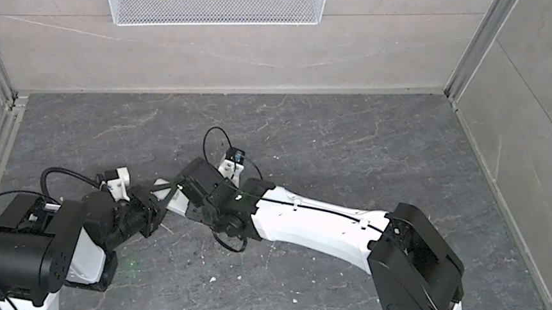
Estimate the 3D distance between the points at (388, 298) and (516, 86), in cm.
75.9
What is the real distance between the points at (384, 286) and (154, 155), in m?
0.678
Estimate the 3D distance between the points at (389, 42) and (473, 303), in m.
0.610
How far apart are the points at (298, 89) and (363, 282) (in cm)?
54.4
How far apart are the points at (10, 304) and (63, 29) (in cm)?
72.4
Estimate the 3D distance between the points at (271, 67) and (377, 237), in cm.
74.1
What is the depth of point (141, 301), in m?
0.886
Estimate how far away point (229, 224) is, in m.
0.659
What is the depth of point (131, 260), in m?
0.939
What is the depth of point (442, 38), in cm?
114.3
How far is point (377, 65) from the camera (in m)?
1.204
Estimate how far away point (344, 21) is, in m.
1.104
